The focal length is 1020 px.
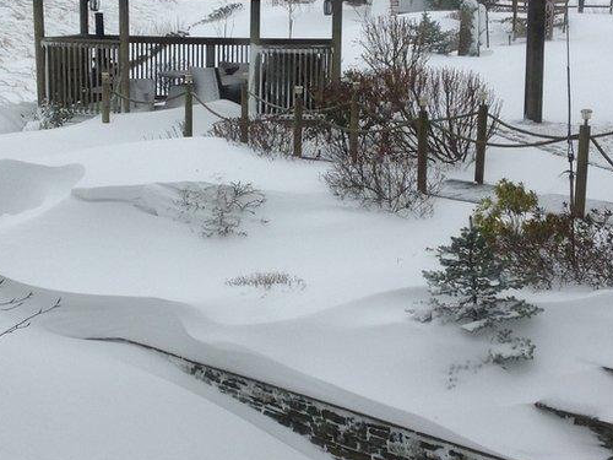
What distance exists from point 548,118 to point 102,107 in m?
7.42

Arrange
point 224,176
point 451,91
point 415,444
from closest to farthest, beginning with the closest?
point 415,444
point 224,176
point 451,91

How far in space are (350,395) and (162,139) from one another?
6503 millimetres

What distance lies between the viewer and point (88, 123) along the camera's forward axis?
15356mm

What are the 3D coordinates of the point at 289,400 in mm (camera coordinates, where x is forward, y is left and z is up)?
(7729, 128, -1293)

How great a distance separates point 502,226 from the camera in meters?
8.76

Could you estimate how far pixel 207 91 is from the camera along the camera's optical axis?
17.3m

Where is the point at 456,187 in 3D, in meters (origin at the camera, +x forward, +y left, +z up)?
(11.56, -1.69, 0.49)

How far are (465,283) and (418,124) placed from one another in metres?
3.82

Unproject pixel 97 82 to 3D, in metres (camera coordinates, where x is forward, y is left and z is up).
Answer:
(17.20, 3.57, 2.52)

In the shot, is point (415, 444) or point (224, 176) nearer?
point (415, 444)

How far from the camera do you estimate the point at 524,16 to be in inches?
1162

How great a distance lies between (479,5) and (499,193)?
16699mm

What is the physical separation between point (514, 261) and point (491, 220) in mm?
485

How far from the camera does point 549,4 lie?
2517cm

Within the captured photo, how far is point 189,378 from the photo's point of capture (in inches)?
325

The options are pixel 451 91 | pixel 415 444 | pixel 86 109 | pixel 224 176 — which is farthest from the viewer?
pixel 86 109

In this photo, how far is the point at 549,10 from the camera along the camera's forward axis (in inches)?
996

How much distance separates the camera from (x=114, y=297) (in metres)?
8.82

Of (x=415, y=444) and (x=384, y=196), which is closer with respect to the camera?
(x=415, y=444)

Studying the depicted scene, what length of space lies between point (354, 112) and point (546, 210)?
2758 mm

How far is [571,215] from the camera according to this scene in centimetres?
902

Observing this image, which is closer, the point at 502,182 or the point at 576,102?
the point at 502,182
